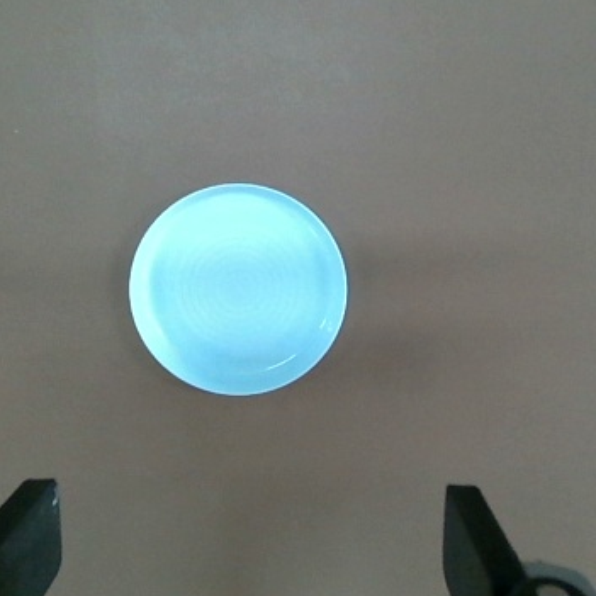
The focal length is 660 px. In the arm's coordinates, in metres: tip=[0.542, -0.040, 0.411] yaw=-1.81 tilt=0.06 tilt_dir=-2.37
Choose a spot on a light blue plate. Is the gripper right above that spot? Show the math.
Light blue plate: pixel (238, 270)
Where the gripper would land: (260, 260)
Gap right in the picture ≈ -0.019 m
Gap up in the picture ≈ -0.009 m
Picture right, in the arm's axes = (cos(yaw), sin(yaw)) = (cos(-1.81), sin(-1.81)) = (-0.237, -0.972)
Picture up, in the arm's axes = (-sin(yaw), cos(yaw)) = (0.972, -0.237)
Move = gap right · picture right + gap up · picture up = -0.019 · (-0.237, -0.972) + (-0.009) · (0.972, -0.237) = (-0.004, 0.021) m
New position = tip + move = (0.542, -0.040) + (-0.004, 0.021) = (0.538, -0.019) m
Distance to move = √((-0.004)² + 0.021²) = 0.021 m
Lined up (within 0.02 m)? 0.021 ≥ 0.02, so no
